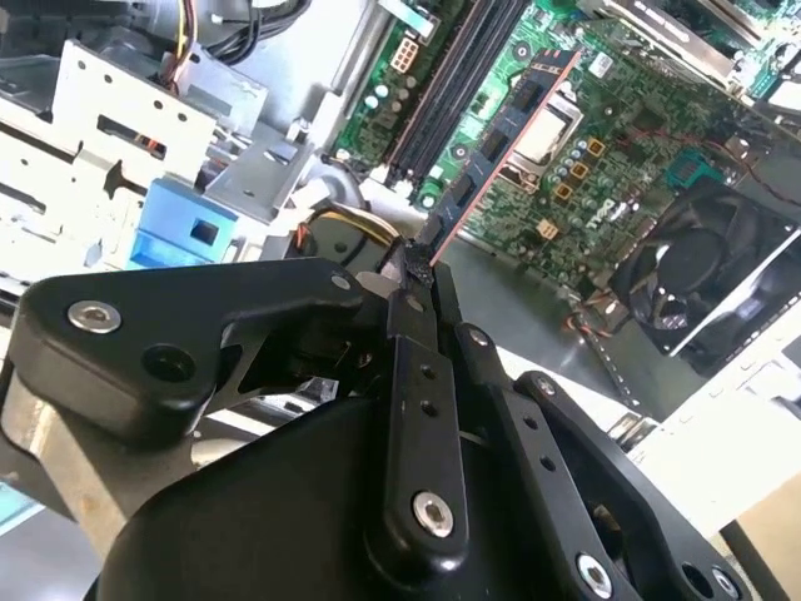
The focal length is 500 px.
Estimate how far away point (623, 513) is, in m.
0.09
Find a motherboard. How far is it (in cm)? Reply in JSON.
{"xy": [641, 122], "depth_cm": 34.9}
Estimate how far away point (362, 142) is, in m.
0.35
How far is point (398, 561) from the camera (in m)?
0.06
